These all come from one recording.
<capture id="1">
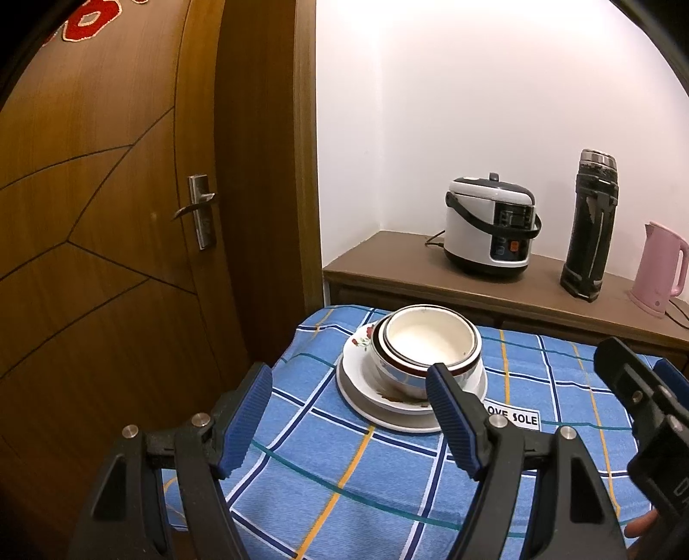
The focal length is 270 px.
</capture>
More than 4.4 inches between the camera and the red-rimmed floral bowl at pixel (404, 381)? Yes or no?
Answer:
yes
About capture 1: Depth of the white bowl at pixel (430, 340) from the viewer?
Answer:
roughly 12.1 inches
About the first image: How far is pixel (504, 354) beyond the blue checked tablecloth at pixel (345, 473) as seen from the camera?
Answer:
roughly 5.6 inches
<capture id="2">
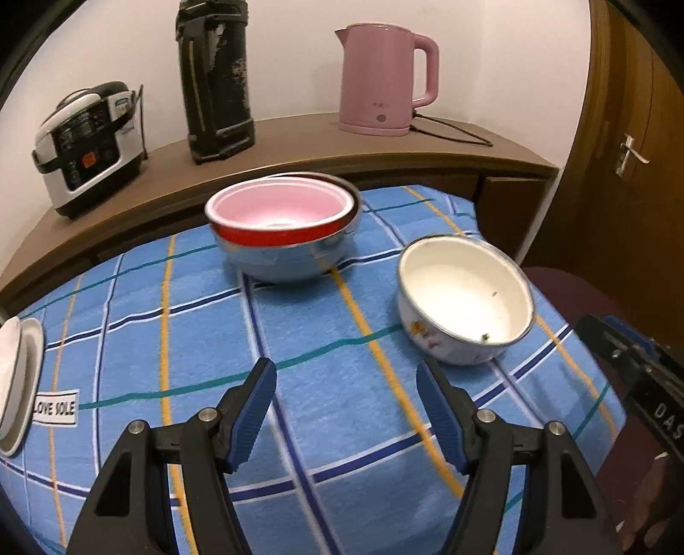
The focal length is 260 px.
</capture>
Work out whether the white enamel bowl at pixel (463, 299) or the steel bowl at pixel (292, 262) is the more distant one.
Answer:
the white enamel bowl
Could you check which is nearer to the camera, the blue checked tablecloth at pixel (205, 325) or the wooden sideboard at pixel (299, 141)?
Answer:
the blue checked tablecloth
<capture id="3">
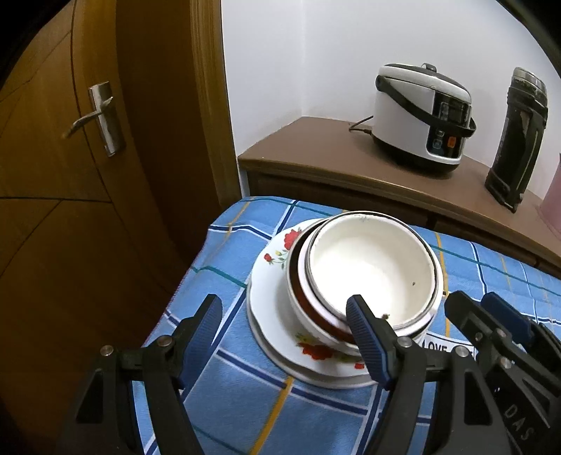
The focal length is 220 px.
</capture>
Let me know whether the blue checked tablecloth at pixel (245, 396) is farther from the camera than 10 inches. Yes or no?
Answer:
no
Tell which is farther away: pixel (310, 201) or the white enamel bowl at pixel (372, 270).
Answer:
pixel (310, 201)
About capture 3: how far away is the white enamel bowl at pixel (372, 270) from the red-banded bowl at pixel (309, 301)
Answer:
roughly 3.2 inches
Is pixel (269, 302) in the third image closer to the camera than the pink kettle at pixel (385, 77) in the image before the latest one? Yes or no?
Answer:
yes
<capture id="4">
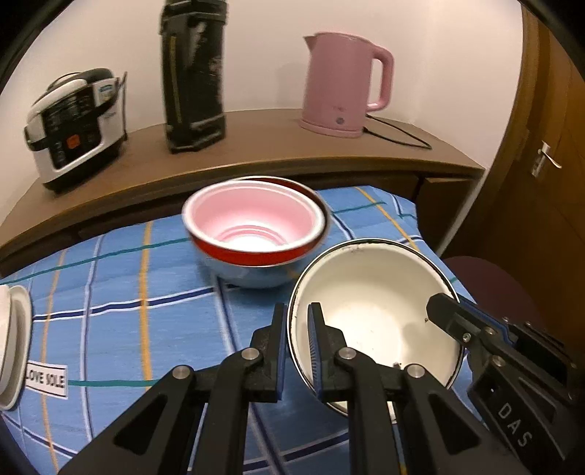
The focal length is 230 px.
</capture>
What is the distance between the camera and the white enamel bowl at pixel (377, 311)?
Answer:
roughly 5.7 inches
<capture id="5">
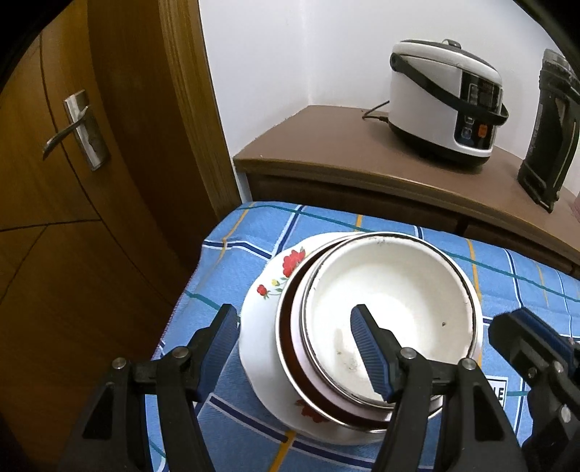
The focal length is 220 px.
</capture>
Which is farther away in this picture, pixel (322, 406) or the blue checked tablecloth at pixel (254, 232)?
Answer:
the blue checked tablecloth at pixel (254, 232)
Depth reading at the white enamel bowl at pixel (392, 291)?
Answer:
roughly 5.6 inches
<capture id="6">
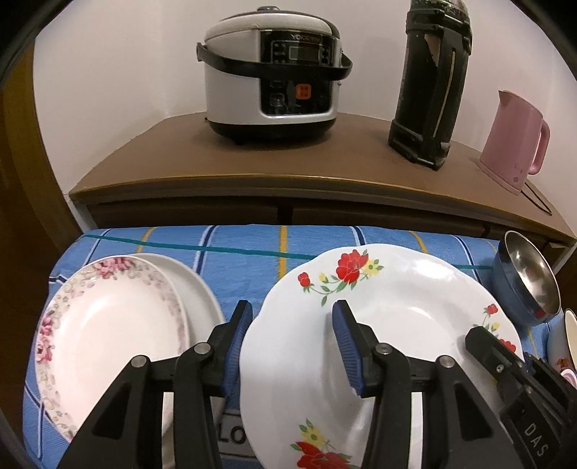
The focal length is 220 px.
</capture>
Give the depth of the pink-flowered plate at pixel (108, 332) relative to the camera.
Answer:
roughly 5.4 inches
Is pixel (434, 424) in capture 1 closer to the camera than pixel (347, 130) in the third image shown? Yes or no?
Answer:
yes
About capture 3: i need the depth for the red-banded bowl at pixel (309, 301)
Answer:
roughly 5.3 inches
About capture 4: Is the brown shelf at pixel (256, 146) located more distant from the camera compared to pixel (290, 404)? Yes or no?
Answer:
yes
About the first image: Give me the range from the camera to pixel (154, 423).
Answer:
roughly 16.0 inches
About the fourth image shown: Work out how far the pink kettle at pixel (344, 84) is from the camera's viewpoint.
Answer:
roughly 13.4 inches
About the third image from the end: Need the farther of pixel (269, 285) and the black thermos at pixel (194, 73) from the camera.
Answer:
the black thermos at pixel (194, 73)
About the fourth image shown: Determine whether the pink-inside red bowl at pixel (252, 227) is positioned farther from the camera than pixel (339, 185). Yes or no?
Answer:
no
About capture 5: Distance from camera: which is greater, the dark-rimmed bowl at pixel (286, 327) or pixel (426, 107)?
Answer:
pixel (426, 107)
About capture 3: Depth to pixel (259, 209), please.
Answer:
roughly 12.9 inches
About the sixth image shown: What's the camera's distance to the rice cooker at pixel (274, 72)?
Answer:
roughly 7.7 inches
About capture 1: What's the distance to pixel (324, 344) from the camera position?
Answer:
roughly 15.5 inches
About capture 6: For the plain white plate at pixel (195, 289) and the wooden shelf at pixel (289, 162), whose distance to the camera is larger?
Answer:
the wooden shelf
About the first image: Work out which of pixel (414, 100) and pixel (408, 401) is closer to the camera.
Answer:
pixel (408, 401)
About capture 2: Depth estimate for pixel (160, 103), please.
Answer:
roughly 15.3 inches
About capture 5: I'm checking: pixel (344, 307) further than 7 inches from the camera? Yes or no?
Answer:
no
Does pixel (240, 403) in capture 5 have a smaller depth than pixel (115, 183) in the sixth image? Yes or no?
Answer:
yes
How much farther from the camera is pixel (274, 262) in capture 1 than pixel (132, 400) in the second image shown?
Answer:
14.5 inches
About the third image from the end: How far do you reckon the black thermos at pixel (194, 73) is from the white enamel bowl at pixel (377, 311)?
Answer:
roughly 14.8 inches
